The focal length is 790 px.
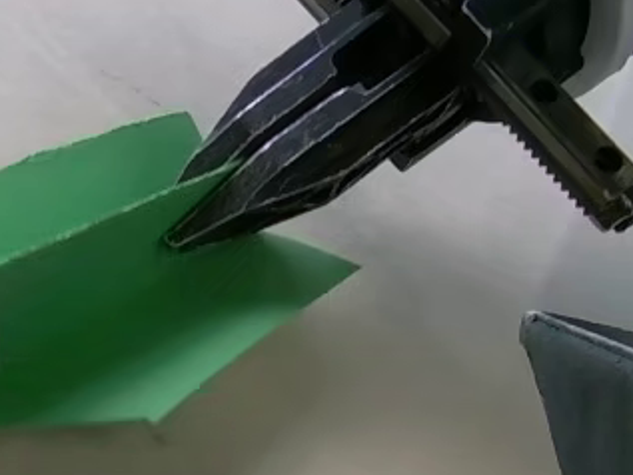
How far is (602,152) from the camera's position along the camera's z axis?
173mm

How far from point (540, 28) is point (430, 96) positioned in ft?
0.087

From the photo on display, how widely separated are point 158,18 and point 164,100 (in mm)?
37

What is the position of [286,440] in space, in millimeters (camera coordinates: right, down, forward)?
(-7, 47, 182)

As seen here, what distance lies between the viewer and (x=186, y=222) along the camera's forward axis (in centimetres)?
17.4

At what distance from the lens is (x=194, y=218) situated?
17.4 centimetres

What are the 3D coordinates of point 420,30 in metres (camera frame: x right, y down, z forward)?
(0.023, -0.046, 0.185)

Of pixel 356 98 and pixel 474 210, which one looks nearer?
pixel 356 98

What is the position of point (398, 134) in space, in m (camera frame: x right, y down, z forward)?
(0.018, -0.023, 0.184)

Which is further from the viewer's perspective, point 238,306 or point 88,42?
point 88,42

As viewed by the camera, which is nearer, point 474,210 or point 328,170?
point 328,170

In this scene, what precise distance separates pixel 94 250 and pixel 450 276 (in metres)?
0.121

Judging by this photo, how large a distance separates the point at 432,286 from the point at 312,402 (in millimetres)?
61

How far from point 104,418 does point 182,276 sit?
0.043 meters

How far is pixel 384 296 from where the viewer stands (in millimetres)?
224

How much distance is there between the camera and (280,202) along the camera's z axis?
175 mm

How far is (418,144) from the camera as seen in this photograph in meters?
0.197

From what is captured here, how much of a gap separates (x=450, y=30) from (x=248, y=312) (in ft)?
0.253

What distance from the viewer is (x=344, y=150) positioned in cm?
17.7

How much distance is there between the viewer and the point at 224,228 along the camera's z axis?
17.4 cm

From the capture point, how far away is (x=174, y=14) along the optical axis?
0.862ft
